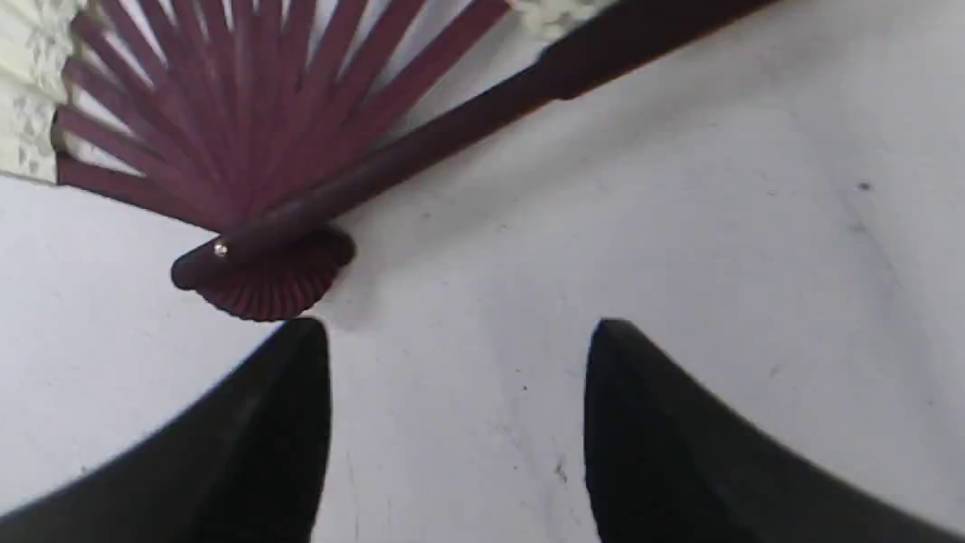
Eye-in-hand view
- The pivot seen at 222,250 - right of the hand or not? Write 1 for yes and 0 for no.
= 0
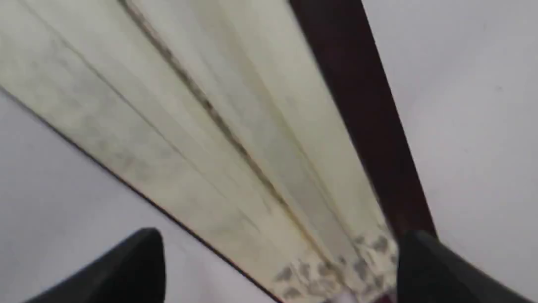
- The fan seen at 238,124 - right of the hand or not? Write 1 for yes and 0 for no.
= 0
